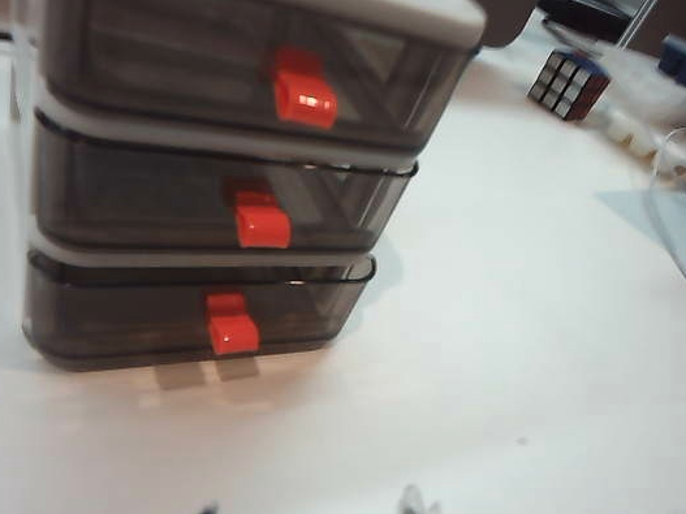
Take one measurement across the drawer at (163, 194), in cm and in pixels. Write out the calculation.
Real size ≈ 12.8 cm
Edges: (32, 176), (383, 226)
Size in the image = √((383 − 32)² + (226 − 176)²) = 355 px
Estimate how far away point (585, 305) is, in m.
0.406
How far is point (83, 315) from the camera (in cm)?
21.0
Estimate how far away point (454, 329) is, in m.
0.330
